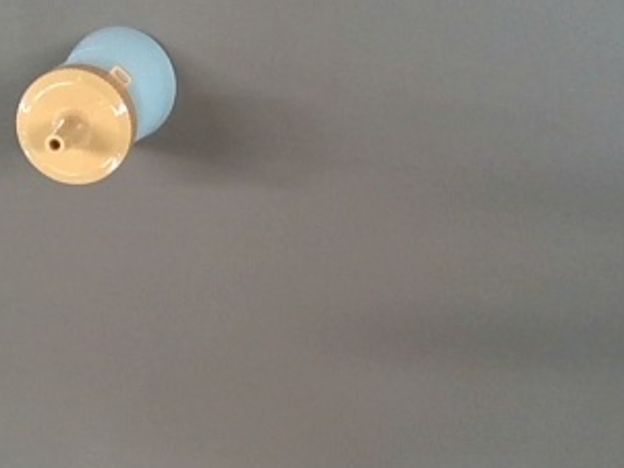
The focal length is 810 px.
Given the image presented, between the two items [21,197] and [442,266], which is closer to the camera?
[21,197]

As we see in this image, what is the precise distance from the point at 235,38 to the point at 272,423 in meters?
0.277

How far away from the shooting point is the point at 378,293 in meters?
0.567

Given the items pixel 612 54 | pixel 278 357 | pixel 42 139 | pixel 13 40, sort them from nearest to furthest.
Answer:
pixel 42 139 → pixel 13 40 → pixel 612 54 → pixel 278 357

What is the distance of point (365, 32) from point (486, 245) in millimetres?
165

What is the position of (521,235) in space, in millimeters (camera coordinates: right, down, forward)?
(140, 2, 564)

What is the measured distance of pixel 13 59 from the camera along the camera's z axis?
49.8 centimetres

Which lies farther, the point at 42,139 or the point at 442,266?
the point at 442,266

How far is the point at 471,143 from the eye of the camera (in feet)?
1.776

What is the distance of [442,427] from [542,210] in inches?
6.90

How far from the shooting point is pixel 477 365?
59.2 cm

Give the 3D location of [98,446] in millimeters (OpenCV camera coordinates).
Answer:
(-162, 161, 586)

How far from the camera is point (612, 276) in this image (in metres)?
0.578

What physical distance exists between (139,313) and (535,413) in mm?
300

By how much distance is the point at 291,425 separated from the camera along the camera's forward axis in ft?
1.948

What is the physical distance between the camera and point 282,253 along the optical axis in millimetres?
553

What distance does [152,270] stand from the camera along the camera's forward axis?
548 millimetres

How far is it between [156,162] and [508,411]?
31.5cm

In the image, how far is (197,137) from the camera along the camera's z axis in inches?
20.62

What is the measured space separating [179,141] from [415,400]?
0.255 metres

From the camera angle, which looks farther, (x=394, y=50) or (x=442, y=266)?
(x=442, y=266)

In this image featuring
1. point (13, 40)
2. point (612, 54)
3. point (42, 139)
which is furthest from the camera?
point (612, 54)

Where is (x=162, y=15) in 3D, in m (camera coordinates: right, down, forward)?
(-0.093, -0.135, 0.499)
